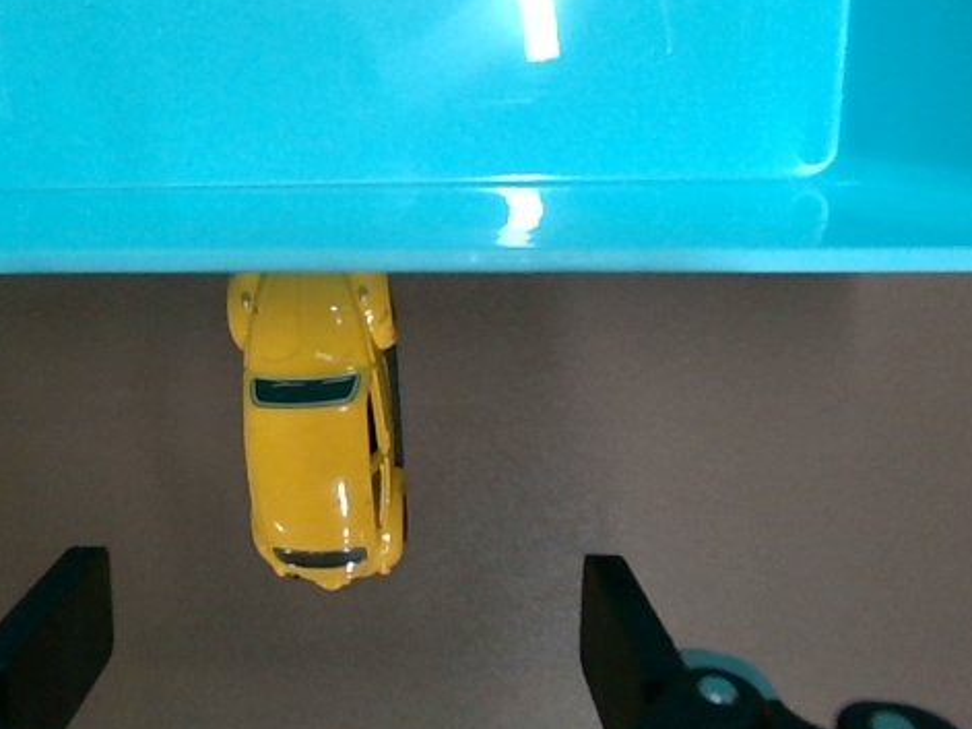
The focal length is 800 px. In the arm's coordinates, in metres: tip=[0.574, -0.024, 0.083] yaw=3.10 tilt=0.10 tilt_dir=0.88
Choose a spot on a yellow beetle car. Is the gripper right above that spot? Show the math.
Yellow beetle car: pixel (316, 333)
Where the gripper would land: (374, 484)
Offset right in the image ≈ -0.016 m
Offset up in the image ≈ 0.041 m
Image right, in the arm's axes = (cos(yaw), sin(yaw)) = (cos(3.10), sin(3.10)) = (-0.999, 0.042)
Image up, in the arm's axes = (-sin(yaw), cos(yaw)) = (-0.042, -0.999)
Move = offset right × image right + offset up × image up = -0.016 × (-0.999, 0.042) + 0.041 × (-0.042, -0.999) = (0.014, -0.042) m
Target = tip + move = (0.574, -0.024) + (0.014, -0.042) = (0.588, -0.066) m
Length of the move = √(0.014² + (-0.042)²) = 0.044 m
Lined up (within 0.02 m)? 0.044 ≥ 0.02, so no
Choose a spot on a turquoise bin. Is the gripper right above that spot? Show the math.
Turquoise bin: pixel (54, 29)
Where the gripper would land: (374, 484)
Offset right in the image ≈ -0.094 m
Offset up in the image ≈ 0.128 m
Image right, in the arm's axes = (cos(yaw), sin(yaw)) = (cos(3.10), sin(3.10)) = (-0.999, 0.042)
Image up, in the arm's axes = (-sin(yaw), cos(yaw)) = (-0.042, -0.999)
Move = offset right × image right + offset up × image up = -0.094 × (-0.999, 0.042) + 0.128 × (-0.042, -0.999) = (0.089, -0.132) m
Target = tip + move = (0.574, -0.024) + (0.089, -0.132) = (0.663, -0.156) m
Length of the move = √(0.089² + (-0.132)²) = 0.159 m
Lined up (within 0.02 m)? 0.159 ≥ 0.02, so no
